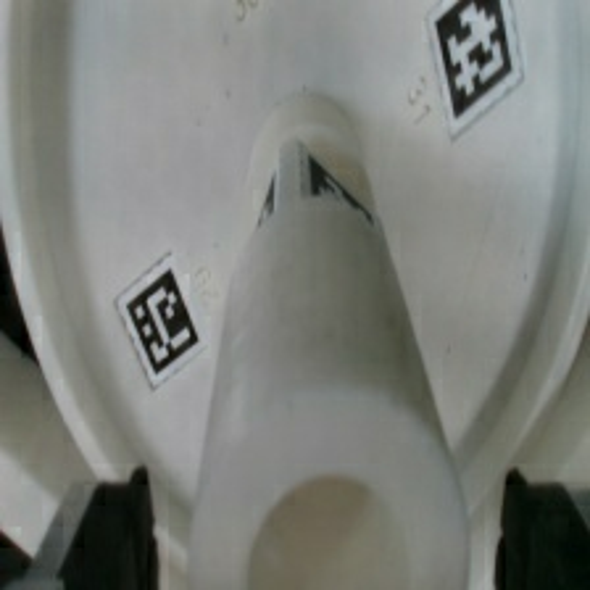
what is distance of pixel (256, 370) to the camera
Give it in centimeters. 6.0
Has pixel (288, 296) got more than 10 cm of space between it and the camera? No.
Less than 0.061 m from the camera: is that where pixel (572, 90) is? No.
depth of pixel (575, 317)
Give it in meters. 0.146
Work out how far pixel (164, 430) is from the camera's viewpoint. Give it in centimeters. 16.9
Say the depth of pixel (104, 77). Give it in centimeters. 13.7
